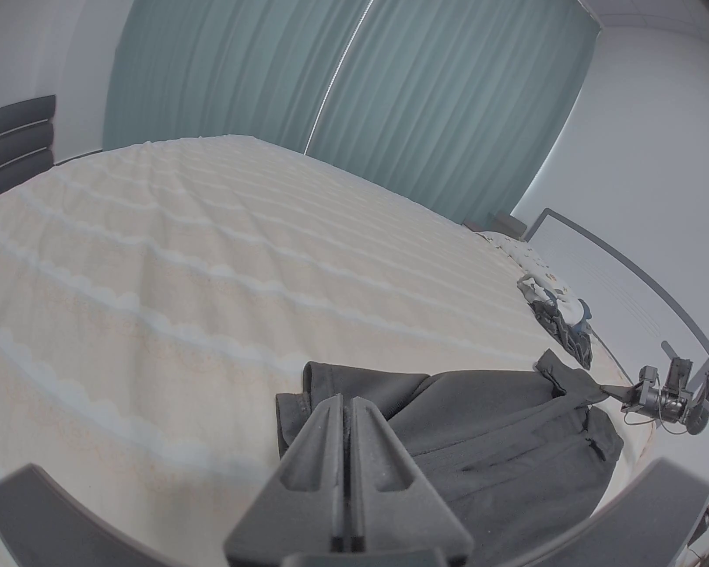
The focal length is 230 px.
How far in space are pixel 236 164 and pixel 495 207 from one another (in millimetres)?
1975

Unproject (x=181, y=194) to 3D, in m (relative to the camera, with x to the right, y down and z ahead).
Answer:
(-0.265, -0.139, 0.281)

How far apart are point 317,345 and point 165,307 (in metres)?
0.129

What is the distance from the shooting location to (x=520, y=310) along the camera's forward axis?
0.542m

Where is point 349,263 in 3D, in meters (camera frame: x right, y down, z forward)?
(-0.007, -0.030, 0.330)

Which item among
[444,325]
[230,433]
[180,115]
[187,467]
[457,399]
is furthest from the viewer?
[180,115]

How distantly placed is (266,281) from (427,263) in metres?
0.359

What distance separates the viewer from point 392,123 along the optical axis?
1278mm

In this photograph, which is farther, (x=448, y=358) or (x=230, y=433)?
(x=448, y=358)

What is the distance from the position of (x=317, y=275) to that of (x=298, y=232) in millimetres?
107

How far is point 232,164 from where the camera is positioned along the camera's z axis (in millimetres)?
499

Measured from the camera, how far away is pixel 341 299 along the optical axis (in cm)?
25.3

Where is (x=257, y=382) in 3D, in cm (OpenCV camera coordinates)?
(-6.6, 6.8, 13.9)

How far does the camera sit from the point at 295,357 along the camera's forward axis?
0.169 metres

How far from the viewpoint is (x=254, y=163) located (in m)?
0.586

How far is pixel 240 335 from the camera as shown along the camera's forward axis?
0.528 feet

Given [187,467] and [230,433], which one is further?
[230,433]

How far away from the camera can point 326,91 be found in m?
1.131

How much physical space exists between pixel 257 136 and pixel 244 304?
1.534 m

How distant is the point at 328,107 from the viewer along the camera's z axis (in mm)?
1190

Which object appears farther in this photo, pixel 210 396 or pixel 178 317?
pixel 178 317

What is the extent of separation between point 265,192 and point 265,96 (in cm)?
124.7

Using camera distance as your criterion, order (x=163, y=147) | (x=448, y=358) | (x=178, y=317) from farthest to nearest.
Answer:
(x=163, y=147)
(x=448, y=358)
(x=178, y=317)
